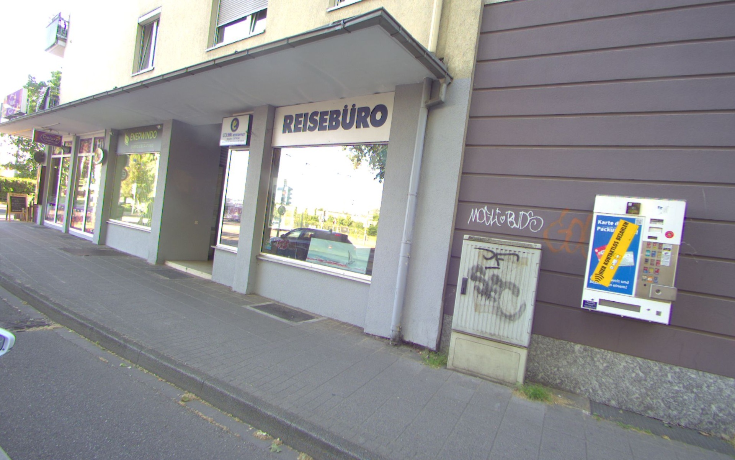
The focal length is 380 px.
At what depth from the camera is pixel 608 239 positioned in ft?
11.3

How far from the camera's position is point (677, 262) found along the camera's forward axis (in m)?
3.20

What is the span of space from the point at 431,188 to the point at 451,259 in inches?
33.3

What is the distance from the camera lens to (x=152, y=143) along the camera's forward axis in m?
9.24

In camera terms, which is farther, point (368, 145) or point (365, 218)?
point (365, 218)

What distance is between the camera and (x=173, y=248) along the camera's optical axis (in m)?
8.76

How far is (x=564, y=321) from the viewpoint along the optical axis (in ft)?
12.4

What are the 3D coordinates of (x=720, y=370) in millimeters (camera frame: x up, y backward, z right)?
(-1066, -3223, 3000)

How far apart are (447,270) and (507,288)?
747mm

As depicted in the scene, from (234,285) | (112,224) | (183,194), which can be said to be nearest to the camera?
(234,285)

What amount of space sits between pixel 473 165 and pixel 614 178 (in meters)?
1.38

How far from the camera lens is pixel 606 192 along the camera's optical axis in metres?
3.68

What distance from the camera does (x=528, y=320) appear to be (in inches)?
143

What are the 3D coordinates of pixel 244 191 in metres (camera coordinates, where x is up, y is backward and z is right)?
(0.87, -6.99, -2.32)

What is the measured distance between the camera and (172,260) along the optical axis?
28.7 ft

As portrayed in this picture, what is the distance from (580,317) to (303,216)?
21.5 ft

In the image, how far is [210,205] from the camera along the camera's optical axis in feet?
30.7

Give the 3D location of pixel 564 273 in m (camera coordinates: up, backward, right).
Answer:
(-0.32, -3.84, 1.98)

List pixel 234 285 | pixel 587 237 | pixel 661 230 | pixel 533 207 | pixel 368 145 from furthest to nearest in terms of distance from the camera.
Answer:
1. pixel 234 285
2. pixel 368 145
3. pixel 533 207
4. pixel 587 237
5. pixel 661 230

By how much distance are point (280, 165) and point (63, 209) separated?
36.4 feet

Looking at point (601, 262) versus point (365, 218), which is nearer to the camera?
point (601, 262)

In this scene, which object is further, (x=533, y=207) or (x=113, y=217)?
(x=113, y=217)

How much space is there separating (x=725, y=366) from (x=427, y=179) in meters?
3.19
